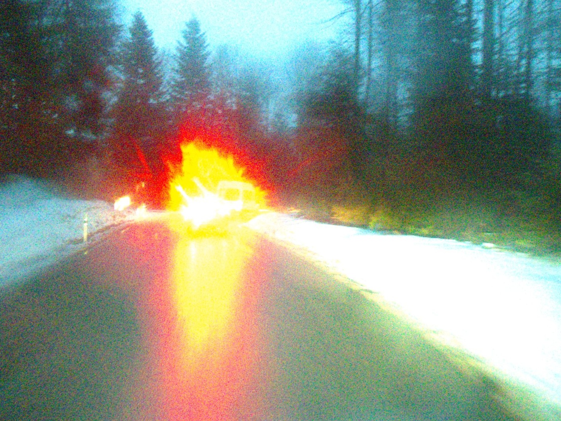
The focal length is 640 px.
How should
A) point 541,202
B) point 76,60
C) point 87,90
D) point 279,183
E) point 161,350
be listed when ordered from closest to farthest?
point 161,350
point 541,202
point 87,90
point 76,60
point 279,183

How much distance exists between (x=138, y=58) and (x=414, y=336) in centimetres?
7670

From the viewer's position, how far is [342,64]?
112 ft

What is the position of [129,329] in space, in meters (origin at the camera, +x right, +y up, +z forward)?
(-1.74, -1.31, 7.56)

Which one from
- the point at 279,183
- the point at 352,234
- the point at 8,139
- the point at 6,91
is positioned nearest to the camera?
the point at 352,234

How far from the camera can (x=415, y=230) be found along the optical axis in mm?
18744

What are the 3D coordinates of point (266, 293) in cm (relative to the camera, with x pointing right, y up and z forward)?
(-22, -124, 1019)

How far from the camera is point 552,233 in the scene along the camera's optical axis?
12840mm

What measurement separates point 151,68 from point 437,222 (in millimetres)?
65731

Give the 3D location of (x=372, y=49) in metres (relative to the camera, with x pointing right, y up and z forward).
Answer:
(2.97, 4.99, 20.60)

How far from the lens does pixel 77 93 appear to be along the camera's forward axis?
122ft

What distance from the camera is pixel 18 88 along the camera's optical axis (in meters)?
32.0

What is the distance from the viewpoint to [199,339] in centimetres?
702

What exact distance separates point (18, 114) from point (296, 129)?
14133 millimetres

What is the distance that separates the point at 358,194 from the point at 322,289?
622 inches

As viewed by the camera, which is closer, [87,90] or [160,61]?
[87,90]

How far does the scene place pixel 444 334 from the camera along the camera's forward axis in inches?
279

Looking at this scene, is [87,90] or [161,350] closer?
[161,350]

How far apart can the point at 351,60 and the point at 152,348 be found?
29548 mm

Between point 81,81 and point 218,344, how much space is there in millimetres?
33719

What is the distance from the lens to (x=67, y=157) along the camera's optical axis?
126ft

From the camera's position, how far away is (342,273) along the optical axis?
12.3 meters

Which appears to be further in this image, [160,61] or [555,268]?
[160,61]
